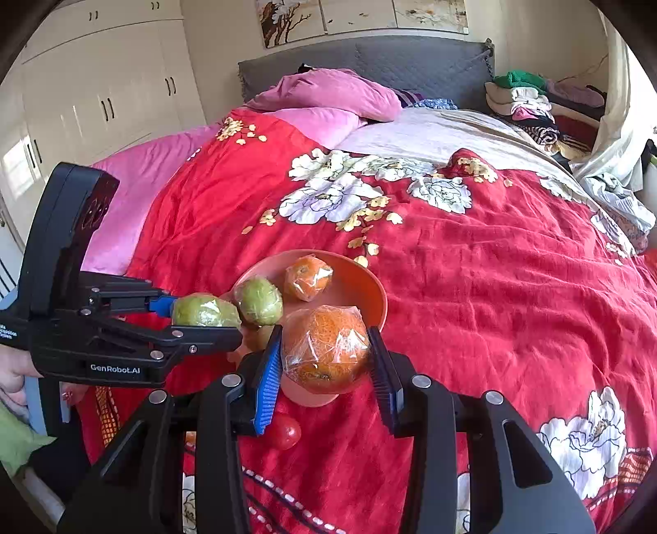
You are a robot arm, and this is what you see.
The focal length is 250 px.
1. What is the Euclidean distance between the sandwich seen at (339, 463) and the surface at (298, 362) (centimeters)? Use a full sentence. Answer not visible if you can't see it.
not visible
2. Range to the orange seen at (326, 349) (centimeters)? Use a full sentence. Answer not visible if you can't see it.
The camera is separated from the orange seen at (326, 349) by 9.3 centimetres.
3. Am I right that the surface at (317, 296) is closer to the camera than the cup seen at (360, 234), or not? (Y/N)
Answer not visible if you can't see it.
not visible
